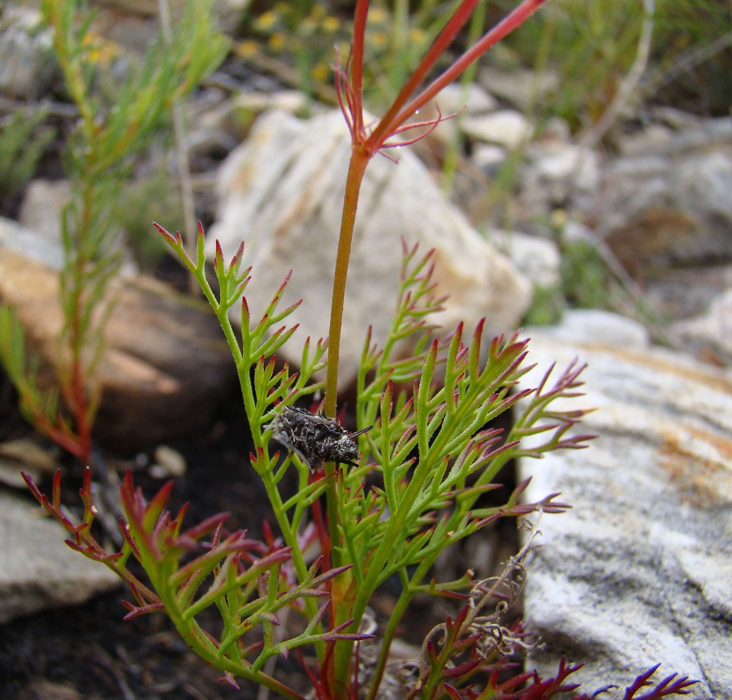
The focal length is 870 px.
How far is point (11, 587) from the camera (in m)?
0.275
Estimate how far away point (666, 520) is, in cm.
25.4
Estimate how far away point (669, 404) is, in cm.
30.7
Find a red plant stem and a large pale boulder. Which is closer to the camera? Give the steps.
Red plant stem: pixel (337, 322), depth ≈ 20.0 cm
Large pale boulder: pixel (307, 228), depth ≈ 35.1 cm
Depths: 20.0 < 35.1
Closer to the camera: red plant stem
